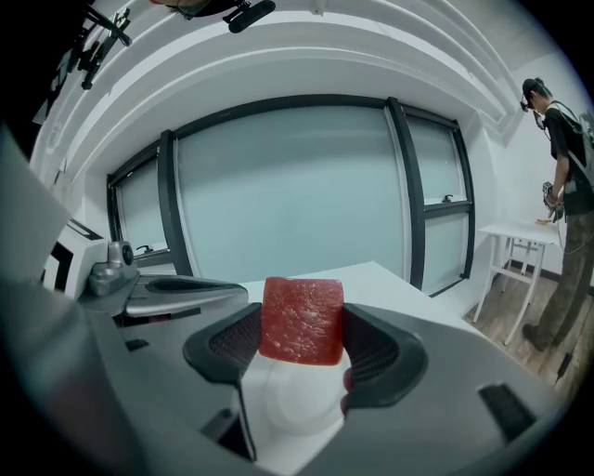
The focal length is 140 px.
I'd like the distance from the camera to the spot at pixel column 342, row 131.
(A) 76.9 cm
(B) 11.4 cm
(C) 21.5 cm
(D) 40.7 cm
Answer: A
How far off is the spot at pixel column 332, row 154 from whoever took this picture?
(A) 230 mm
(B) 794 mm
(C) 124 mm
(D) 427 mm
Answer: B
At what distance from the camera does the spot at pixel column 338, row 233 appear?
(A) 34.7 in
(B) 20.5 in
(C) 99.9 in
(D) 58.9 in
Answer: A
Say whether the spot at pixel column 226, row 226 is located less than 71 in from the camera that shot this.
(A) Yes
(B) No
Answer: A
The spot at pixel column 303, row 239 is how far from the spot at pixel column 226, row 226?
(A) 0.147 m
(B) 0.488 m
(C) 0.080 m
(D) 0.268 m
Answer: B
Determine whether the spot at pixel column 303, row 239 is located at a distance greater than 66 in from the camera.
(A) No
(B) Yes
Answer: A
